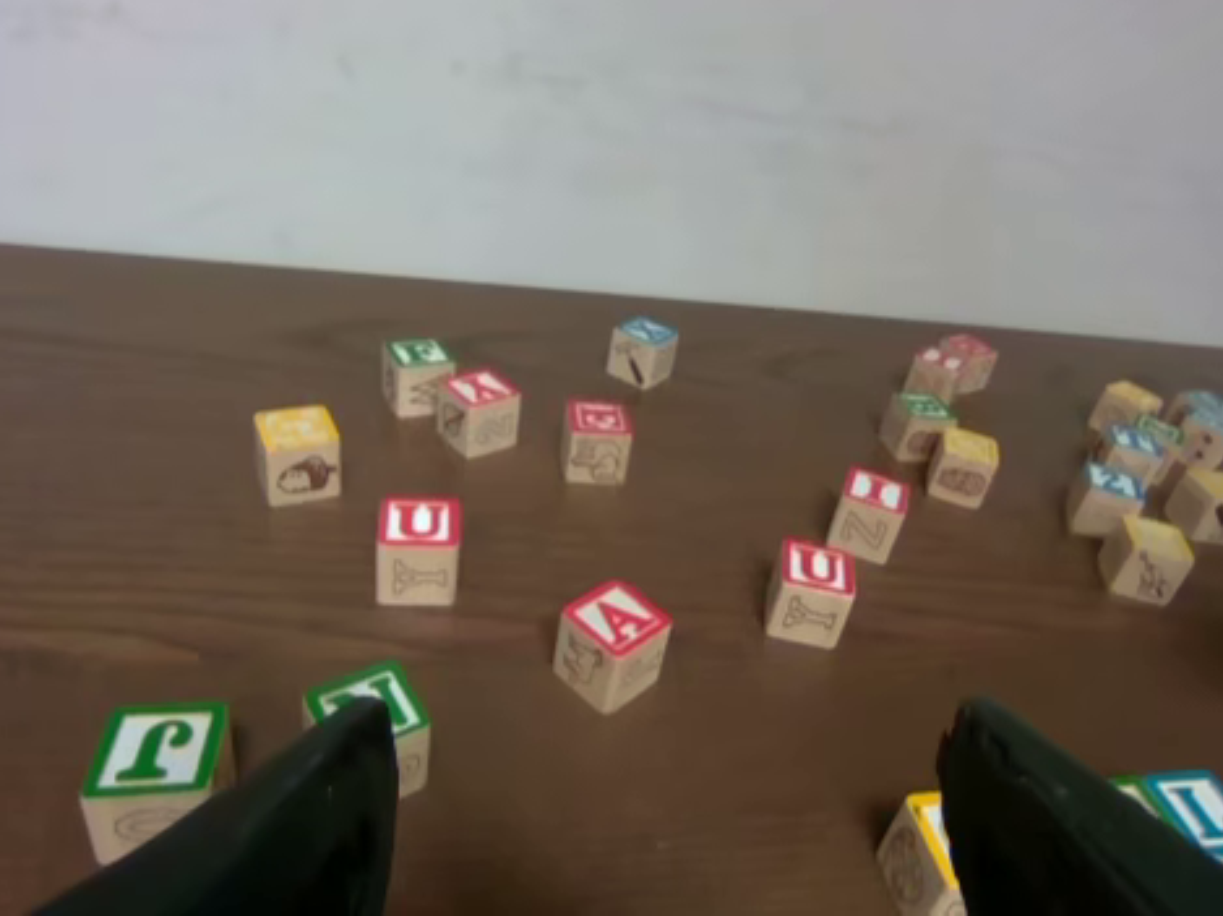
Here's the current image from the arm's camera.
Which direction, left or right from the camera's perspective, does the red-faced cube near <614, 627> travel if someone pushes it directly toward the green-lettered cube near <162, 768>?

Left

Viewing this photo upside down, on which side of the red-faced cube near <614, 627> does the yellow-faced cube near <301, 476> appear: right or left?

Right

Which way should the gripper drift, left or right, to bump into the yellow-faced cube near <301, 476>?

Left

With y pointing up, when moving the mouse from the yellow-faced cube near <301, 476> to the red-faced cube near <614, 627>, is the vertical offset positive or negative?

Negative

